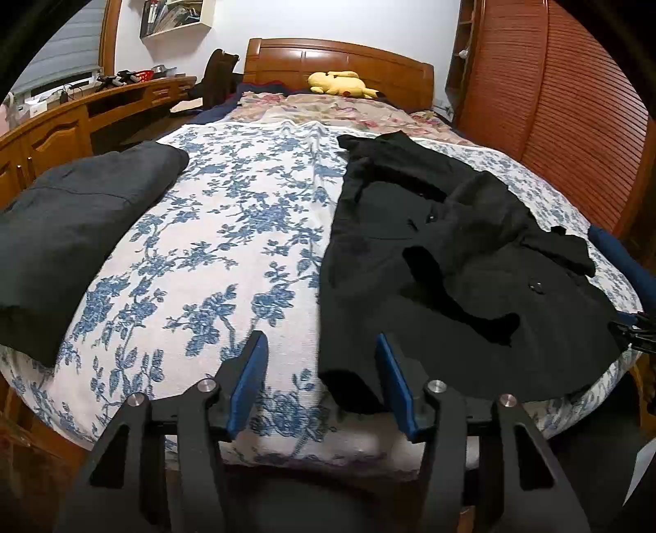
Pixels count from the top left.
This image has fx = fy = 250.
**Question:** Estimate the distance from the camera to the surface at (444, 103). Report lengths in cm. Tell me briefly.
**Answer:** 159.5 centimeters or so.

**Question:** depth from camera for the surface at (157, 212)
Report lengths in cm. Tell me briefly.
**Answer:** I'd say 24.4 centimeters.

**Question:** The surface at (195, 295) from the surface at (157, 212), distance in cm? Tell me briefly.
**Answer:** That's roughly 16.6 centimeters.

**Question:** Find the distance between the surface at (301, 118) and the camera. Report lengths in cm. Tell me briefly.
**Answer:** Maybe 78.5 centimeters.

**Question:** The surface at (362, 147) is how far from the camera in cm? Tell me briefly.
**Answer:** That's 39.2 centimeters.

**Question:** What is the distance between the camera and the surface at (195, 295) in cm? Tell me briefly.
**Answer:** 15.3 centimeters or so.

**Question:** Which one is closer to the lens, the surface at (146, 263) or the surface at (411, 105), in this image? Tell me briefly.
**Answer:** The surface at (146, 263) is closer to the camera.

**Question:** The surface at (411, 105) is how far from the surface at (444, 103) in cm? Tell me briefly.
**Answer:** Approximately 38.5 centimeters.

